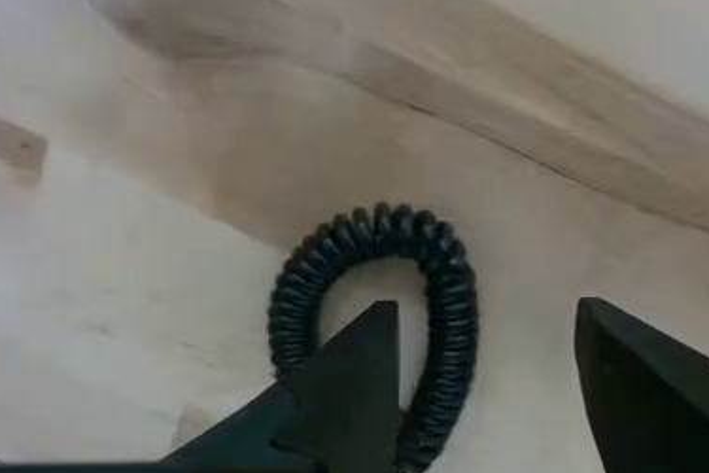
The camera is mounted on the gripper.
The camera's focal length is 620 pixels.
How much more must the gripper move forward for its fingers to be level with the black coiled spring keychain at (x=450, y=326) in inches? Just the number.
0.4

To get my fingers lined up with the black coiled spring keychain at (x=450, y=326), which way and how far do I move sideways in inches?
0.3 to the left

